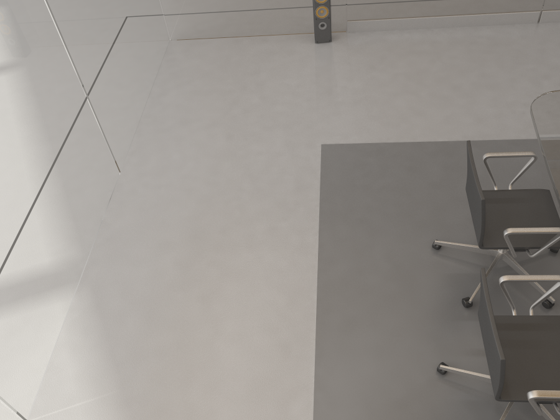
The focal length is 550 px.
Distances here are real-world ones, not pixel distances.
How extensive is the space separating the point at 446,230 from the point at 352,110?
54.0 inches

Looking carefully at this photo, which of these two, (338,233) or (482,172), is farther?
(482,172)

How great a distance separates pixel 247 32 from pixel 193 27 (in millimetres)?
527

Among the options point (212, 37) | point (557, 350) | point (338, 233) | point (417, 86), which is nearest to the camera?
point (557, 350)

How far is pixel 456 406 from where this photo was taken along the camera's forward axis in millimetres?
2768

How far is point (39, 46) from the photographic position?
307 centimetres

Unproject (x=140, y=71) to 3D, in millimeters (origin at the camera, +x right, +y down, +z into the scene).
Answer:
(-1166, -1158, 4607)

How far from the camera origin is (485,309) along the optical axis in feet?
7.56

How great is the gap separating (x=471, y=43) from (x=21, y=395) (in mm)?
4373

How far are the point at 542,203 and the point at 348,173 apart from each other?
1.32 m

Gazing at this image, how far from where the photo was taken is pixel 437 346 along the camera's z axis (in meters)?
2.99

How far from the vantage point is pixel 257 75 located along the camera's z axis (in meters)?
4.85

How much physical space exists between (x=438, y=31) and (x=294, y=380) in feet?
11.7

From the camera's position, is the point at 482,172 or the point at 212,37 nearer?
the point at 482,172

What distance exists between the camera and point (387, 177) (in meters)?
3.86

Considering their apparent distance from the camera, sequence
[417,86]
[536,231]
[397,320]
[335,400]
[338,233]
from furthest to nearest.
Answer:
[417,86], [338,233], [397,320], [335,400], [536,231]

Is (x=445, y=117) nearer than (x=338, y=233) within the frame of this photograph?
No

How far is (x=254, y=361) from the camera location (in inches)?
120

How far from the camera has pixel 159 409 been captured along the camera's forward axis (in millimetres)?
2905

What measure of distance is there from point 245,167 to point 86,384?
1839 mm

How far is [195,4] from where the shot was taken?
5078mm

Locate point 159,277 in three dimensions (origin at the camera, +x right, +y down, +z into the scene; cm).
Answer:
(-76, 42, 348)

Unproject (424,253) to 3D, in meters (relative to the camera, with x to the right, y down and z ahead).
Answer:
(0.89, 0.27, 3.40)
